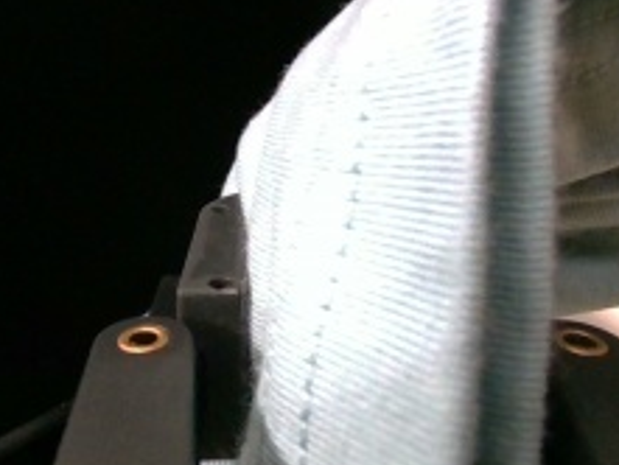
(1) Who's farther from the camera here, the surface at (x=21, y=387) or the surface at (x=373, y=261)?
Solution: The surface at (x=21, y=387) is further away.
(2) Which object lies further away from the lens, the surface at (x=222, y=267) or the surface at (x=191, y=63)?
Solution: The more distant is the surface at (x=191, y=63).
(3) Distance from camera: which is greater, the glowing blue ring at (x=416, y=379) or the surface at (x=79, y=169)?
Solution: I don't see any glowing blue ring in this image.
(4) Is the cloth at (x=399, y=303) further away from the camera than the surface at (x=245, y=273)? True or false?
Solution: False.
